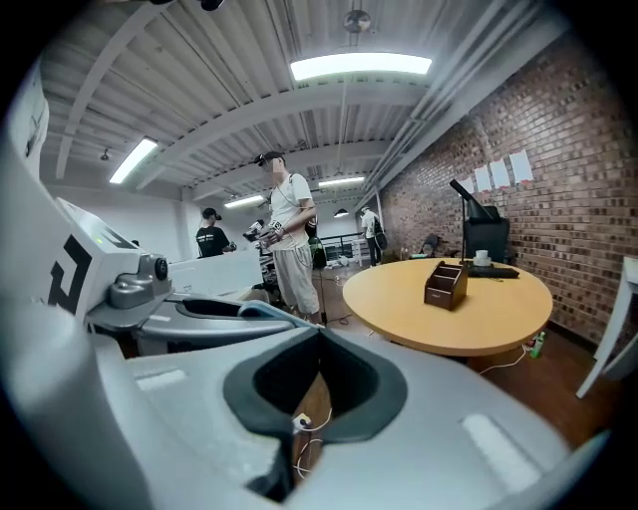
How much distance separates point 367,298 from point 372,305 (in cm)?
6.9

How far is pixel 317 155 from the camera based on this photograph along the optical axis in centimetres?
292.0

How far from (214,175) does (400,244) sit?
527.9 centimetres

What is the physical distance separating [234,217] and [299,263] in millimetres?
4806

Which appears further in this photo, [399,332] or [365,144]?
[365,144]

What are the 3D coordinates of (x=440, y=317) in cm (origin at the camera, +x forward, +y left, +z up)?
(35.7, -35.2, -18.9)

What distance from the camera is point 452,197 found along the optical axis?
1.81m

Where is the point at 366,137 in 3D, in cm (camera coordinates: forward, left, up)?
(269.3, -97.0, 247.9)

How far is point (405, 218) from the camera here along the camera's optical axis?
11.500ft

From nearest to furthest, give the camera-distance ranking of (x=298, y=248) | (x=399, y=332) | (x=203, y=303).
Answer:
(x=203, y=303), (x=399, y=332), (x=298, y=248)

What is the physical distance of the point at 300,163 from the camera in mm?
2967

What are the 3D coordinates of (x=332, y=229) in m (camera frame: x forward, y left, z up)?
(5.255, -0.401, 0.841)

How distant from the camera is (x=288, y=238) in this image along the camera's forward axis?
1197 millimetres

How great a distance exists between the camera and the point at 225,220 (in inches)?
176.56

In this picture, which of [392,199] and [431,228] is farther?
[392,199]

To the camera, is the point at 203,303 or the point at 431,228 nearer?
the point at 203,303

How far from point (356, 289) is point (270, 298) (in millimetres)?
2060

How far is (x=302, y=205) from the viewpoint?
42.97 inches

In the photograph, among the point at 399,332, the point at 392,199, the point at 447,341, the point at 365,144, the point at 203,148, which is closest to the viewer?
the point at 447,341

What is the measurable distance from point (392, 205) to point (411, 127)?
2.48 metres

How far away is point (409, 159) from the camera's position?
269.4 centimetres

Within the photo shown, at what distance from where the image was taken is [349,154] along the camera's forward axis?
2877mm

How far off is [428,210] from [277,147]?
3281mm
